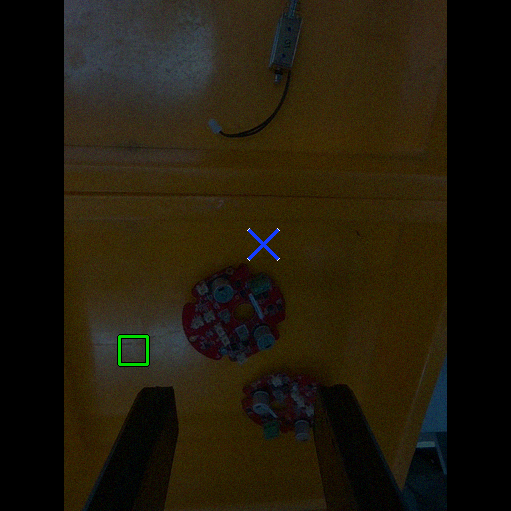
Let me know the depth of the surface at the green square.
It's roughly 29.3 cm from the lens.
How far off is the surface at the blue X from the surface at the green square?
Around 15.8 cm, point to point.
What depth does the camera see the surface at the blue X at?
The surface at the blue X sits about 26.3 cm away.
